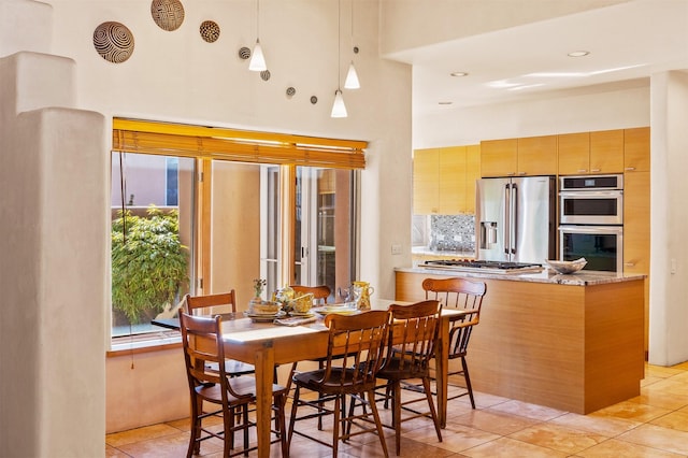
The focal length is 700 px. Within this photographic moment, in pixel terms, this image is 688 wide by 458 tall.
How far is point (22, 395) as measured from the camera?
279 centimetres

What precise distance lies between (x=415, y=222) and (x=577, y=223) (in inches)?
117

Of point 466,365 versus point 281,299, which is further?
point 466,365

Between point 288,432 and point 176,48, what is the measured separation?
2.59 m

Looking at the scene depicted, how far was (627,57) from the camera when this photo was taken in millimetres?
5934

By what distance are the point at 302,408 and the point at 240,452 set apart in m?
1.43

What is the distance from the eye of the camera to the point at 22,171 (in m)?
2.86

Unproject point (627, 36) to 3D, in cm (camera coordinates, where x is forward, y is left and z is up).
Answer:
(527, -214, 146)

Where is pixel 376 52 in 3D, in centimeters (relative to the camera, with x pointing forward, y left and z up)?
(604, -28, 153)

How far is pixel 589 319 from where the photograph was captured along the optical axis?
4.89 m

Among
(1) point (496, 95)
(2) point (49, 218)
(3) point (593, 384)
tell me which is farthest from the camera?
(1) point (496, 95)

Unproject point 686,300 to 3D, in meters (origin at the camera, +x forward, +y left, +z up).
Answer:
(6.74, -3.31, -0.69)

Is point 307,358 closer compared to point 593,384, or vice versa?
point 307,358

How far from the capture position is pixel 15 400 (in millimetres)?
2844

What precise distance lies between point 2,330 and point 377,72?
156 inches

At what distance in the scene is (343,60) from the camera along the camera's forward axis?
577 centimetres

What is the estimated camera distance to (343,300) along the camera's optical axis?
4598 millimetres

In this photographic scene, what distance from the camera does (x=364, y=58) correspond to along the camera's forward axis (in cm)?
593

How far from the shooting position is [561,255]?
724cm

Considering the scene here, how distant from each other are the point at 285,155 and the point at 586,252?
3.40 meters

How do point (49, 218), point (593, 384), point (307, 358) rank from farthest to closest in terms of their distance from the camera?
point (593, 384)
point (307, 358)
point (49, 218)

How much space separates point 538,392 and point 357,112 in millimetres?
2677
